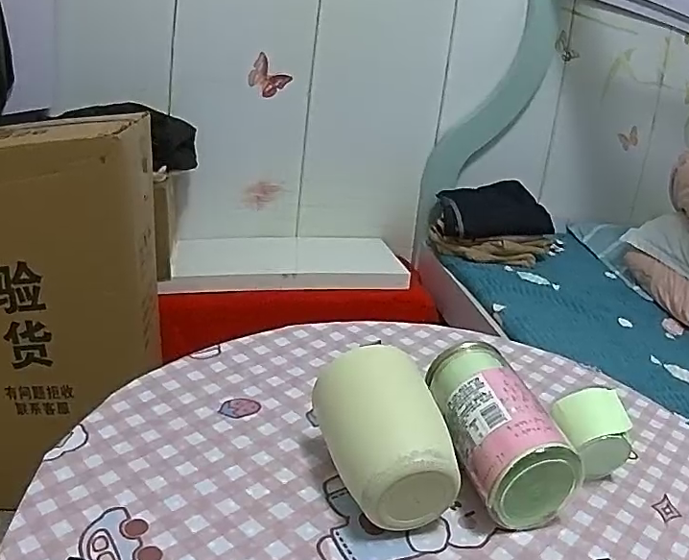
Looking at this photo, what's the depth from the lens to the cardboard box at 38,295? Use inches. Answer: Close to 39.6 inches.
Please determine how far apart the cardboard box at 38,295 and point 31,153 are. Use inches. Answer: That's roughly 10.7 inches.
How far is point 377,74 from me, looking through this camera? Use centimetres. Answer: Looks like 169.9 centimetres.
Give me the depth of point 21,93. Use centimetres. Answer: Depth: 142.4 centimetres.
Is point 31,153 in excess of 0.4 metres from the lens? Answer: yep
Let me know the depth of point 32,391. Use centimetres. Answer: I'd estimate 107.4 centimetres.
